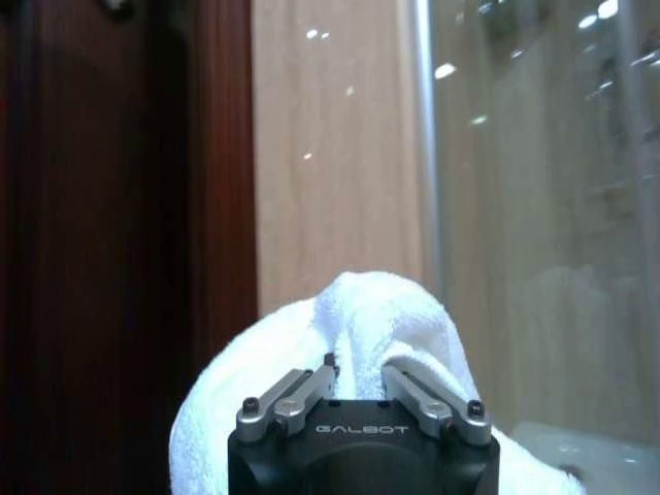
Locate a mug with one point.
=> not in this picture
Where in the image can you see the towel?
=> <360, 330>
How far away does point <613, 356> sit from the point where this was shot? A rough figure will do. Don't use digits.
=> sixty-one centimetres
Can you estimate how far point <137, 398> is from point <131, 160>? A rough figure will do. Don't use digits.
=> twenty-two centimetres
